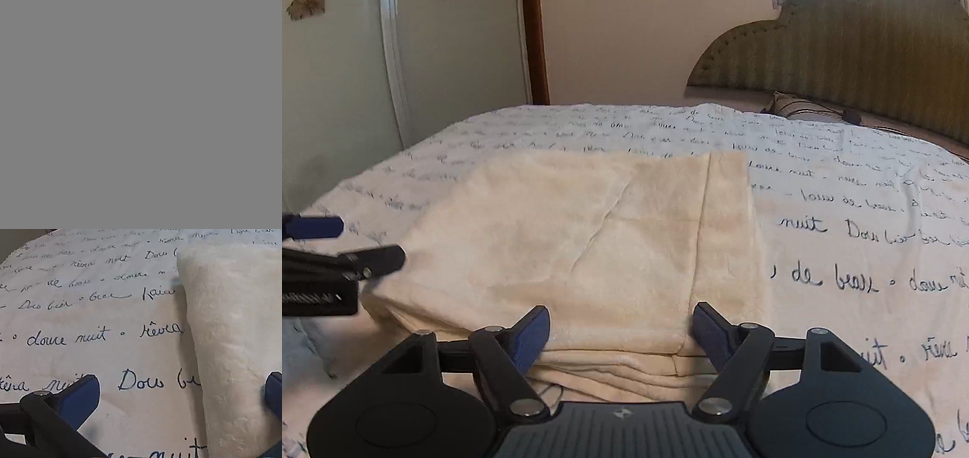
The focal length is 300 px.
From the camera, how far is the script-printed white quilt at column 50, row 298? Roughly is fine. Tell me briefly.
37 centimetres.

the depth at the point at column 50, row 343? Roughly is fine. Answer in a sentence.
The depth is 29 centimetres.

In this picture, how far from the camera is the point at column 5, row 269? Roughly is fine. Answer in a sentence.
The depth is 53 centimetres.

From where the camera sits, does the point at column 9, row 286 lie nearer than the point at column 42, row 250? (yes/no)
yes

